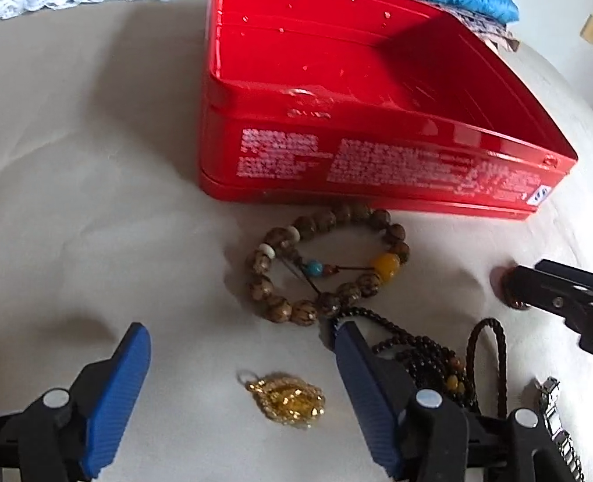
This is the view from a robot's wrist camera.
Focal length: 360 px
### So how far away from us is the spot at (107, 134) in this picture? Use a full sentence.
From the lens, the spot at (107, 134) is about 18.6 cm away.

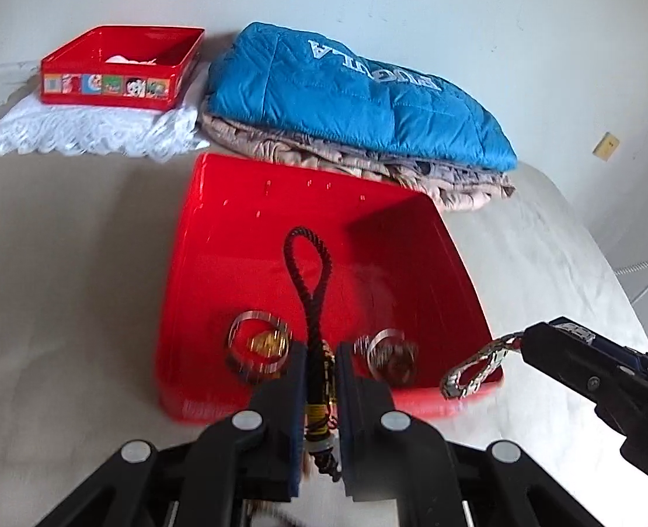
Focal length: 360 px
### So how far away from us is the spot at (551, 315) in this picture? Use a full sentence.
From the lens, the spot at (551, 315) is about 43.2 cm away.

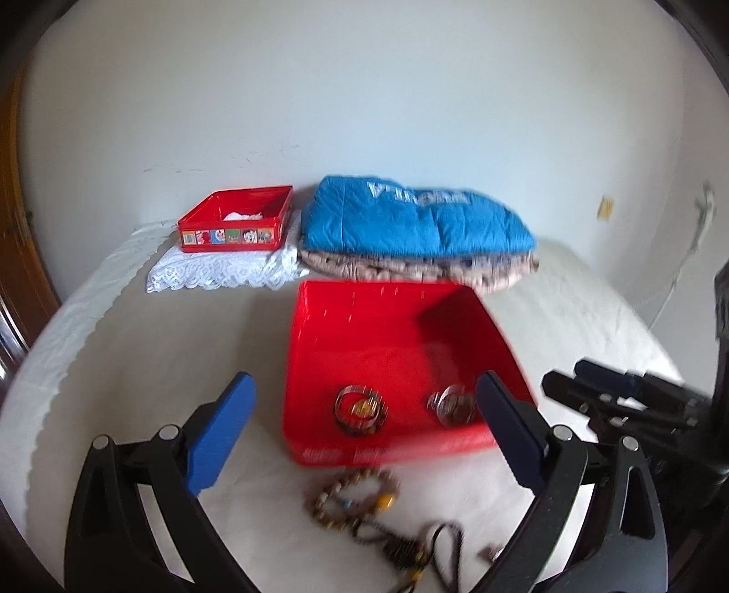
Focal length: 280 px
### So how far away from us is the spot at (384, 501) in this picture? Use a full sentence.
From the lens, the spot at (384, 501) is about 21.0 cm away.

